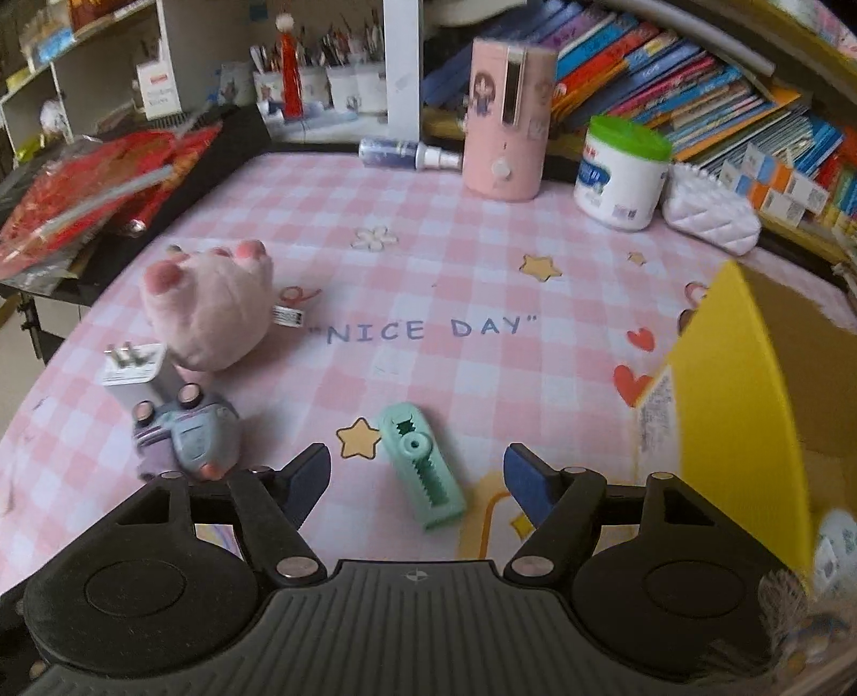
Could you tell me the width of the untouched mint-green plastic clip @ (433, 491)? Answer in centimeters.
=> Approx. 2.3 cm
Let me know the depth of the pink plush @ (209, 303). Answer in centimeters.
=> Approx. 19.9 cm
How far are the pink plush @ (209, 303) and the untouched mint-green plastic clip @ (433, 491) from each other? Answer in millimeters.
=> Approx. 155 mm
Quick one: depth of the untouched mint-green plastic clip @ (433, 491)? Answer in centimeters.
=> Approx. 18.8 cm
